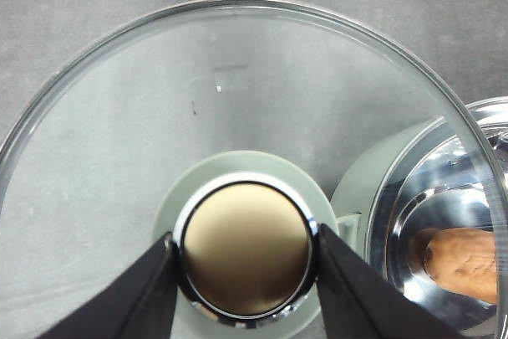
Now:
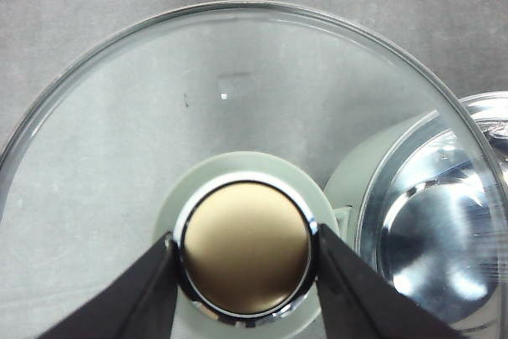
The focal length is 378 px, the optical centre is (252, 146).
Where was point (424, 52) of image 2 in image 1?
[431, 56]
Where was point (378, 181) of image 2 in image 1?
[387, 187]
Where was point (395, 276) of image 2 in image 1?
[405, 283]
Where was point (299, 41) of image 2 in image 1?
[305, 48]
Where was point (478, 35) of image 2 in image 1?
[486, 39]
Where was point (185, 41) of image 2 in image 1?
[192, 50]
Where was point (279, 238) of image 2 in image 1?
moved
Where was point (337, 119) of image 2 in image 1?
[344, 125]
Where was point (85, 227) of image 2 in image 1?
[96, 235]
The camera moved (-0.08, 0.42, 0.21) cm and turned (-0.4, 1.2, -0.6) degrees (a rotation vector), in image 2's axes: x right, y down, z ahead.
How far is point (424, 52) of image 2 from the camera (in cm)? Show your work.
Match in image 1: (431, 56)
Lens distortion: small
With the camera's turn undone = (431, 56) rotated by (0.4, -1.2, 0.6) degrees = (423, 56)
Parallax in y = 56 - 52 = 4 px, too small to triangulate
Depth by eye ≈ 42.3 cm
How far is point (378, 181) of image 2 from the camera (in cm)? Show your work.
Match in image 1: (387, 187)
Lens distortion: small
With the camera's turn undone = (387, 187) rotated by (0.4, -1.2, 0.6) degrees = (378, 185)
Parallax in y = 185 - 181 = 4 px, too small to triangulate
Depth by eye ≈ 25.8 cm
